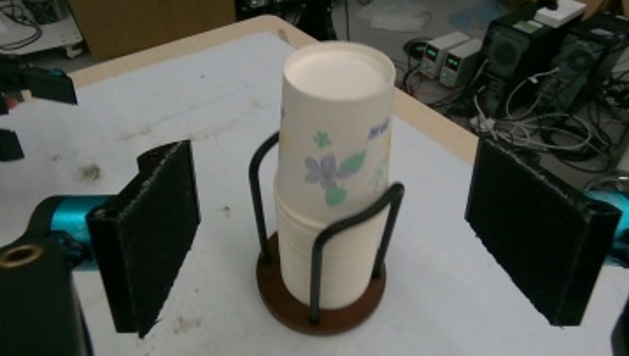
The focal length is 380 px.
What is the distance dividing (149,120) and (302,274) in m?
0.31

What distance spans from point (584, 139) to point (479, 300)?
4.867ft

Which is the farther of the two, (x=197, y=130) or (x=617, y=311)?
(x=197, y=130)

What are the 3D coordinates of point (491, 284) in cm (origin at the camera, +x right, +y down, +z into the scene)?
(14.8, 9.0, 32.1)

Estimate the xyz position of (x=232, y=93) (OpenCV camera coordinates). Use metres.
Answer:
(-0.110, -0.112, 0.507)

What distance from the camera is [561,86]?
4.913 ft

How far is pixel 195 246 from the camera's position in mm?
336

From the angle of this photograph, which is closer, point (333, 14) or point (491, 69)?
point (491, 69)

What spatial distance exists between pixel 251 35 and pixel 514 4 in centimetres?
245.6

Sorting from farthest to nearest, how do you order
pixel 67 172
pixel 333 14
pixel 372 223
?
pixel 333 14, pixel 67 172, pixel 372 223

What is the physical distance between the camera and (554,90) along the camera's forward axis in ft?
4.99

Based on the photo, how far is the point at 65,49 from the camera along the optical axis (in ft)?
5.80

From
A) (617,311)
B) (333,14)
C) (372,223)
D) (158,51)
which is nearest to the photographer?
(372,223)

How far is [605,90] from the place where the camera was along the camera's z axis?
1667mm

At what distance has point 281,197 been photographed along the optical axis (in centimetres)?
23.1

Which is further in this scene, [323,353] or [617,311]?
[617,311]

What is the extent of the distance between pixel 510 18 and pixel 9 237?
1.59m

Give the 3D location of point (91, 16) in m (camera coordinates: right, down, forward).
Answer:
(-0.973, -0.705, 1.634)

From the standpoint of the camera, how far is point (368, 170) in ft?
0.65

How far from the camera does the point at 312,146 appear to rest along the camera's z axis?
7.36 inches

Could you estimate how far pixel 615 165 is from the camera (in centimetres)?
139.1

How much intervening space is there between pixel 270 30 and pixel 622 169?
1.26 meters
